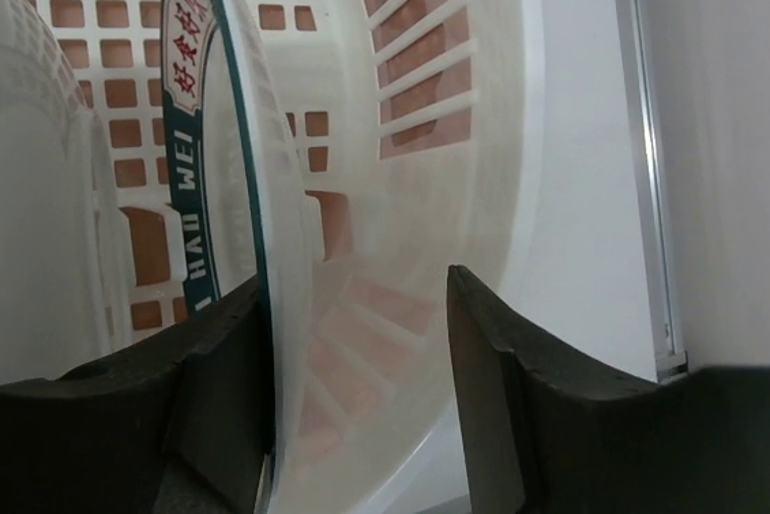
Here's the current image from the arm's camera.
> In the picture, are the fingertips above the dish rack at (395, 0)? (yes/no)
no
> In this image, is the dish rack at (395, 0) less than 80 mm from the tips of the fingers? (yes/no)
no
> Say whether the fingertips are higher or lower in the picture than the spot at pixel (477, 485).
higher
